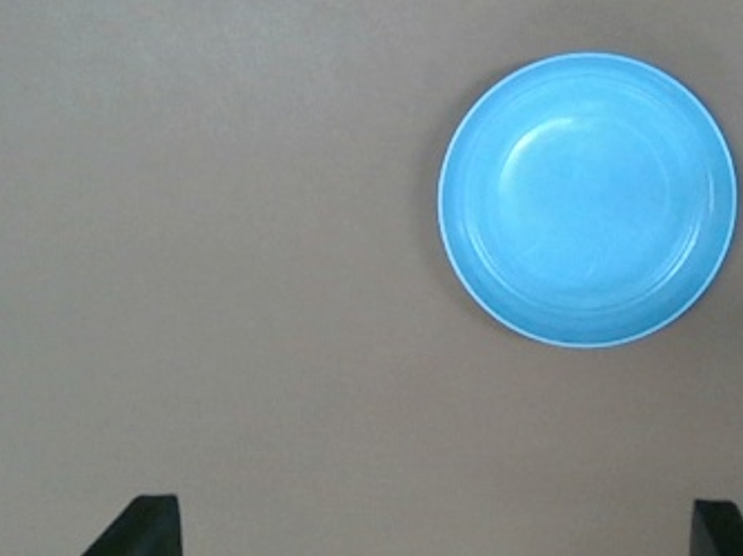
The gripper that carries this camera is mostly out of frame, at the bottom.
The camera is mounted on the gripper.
The arm's lateral step to align the jaws with the blue plate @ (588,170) is 8 cm right.
For the arm to point straight at the blue plate, its up/down shift in the gripper's own frame is 6 cm up.
